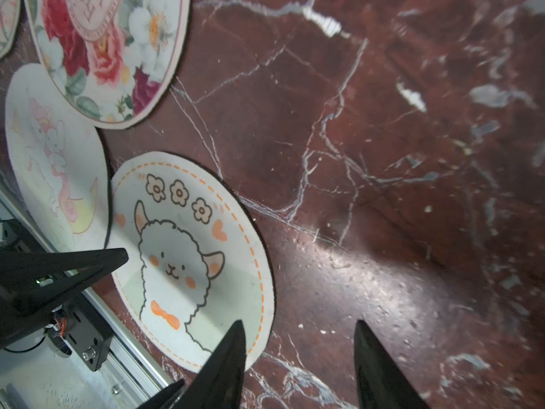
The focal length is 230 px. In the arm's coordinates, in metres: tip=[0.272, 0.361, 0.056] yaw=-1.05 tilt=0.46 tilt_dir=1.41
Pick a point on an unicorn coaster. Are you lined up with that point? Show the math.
Unicorn coaster: pixel (54, 158)
Spot straight below the gripper: (325, 279)
Error right in the image ≈ -0.271 m
Error up in the image ≈ 0.063 m
Image right, in the arm's axes = (cos(yaw), sin(yaw)) = (cos(-1.05), sin(-1.05)) = (0.498, -0.867)
Image up, in the arm's axes = (-sin(yaw), cos(yaw)) = (0.867, 0.498)
Move = error right × image right + error up × image up = -0.271 × (0.498, -0.867) + 0.063 × (0.867, 0.498) = (-0.080, 0.266) m
Goal = tip + move = (0.272, 0.361) + (-0.080, 0.266) = (0.192, 0.627) m
Distance to move = √((-0.080)² + 0.266²) = 0.278 m
Lined up (within 0.02 m)? 0.278 ≥ 0.02, so no
